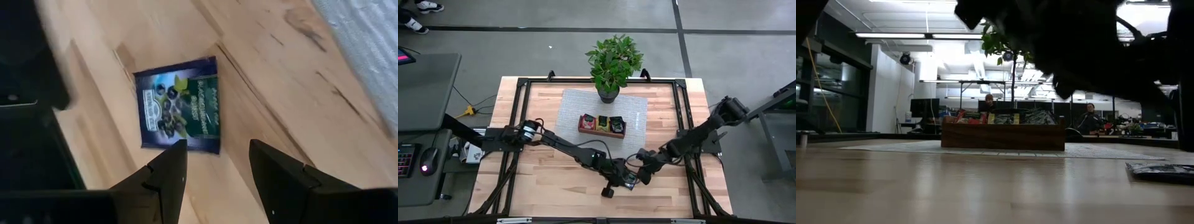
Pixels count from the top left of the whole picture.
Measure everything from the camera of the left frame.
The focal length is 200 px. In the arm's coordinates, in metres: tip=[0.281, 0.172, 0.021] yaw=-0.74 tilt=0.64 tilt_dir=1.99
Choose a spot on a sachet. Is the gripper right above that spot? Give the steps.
Sachet: at (180, 111)
Spot straight below the gripper: (239, 137)
Gap right in the image ≈ -0.044 m
Gap up in the image ≈ 0.014 m
Image right, in the arm's axes = (cos(yaw), sin(yaw)) = (cos(-0.74), sin(-0.74)) = (0.738, -0.674)
Image up, in the arm's axes = (-sin(yaw), cos(yaw)) = (0.674, 0.738)
Move = gap right * image right + gap up * image up = -0.044 * (0.738, -0.674) + 0.014 * (0.674, 0.738) = (-0.023, 0.040) m
Goal = tip + move = (0.281, 0.172) + (-0.023, 0.040) = (0.258, 0.212) m
Length of the move = sqrt((-0.023)^2 + 0.040^2) = 0.046 m
Lined up (within 0.02 m)? 0.046 >= 0.02, so no
